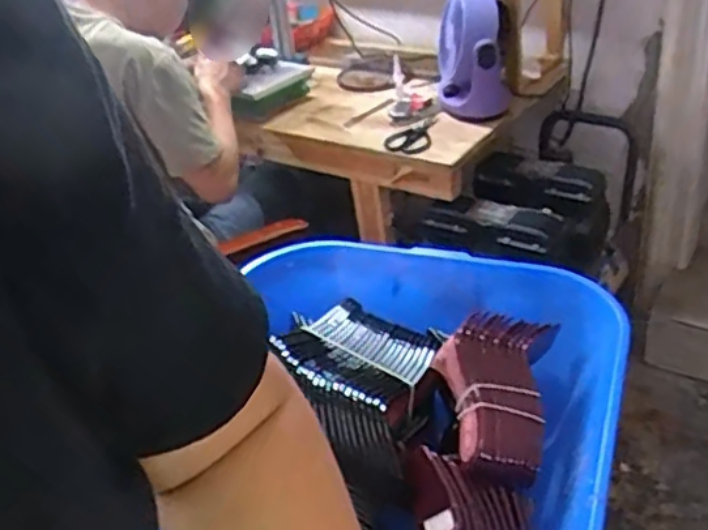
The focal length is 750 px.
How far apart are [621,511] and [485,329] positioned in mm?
932

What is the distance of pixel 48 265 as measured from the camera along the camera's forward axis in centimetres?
20.9

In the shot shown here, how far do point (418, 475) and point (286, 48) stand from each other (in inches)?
52.10

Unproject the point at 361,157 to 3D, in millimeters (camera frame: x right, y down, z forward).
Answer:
(15, -222, 1552)

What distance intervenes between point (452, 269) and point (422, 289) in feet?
0.233

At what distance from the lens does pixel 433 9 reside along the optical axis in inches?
81.14

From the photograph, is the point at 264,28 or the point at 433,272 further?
the point at 264,28

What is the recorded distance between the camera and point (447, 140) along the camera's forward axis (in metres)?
1.498

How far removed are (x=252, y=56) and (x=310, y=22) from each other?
0.965 ft

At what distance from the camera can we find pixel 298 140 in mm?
1643

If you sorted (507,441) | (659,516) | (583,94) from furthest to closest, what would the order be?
(583,94), (659,516), (507,441)

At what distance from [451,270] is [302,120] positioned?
780 mm

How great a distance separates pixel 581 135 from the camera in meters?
1.817

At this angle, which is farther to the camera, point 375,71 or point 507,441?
point 375,71

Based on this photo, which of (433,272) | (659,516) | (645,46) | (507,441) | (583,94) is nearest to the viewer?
(507,441)

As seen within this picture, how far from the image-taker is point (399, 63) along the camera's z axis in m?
1.831

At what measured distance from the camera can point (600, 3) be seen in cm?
175.1

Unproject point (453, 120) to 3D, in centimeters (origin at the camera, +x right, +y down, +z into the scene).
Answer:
(21.6, -31.2, 162.2)

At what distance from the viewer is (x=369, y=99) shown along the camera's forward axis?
1.770 metres

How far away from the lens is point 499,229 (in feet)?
4.736

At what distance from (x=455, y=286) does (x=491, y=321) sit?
19.3 cm

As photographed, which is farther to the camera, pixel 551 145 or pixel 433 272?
pixel 551 145

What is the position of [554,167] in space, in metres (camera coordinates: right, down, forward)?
(0.433, -0.210, 1.611)
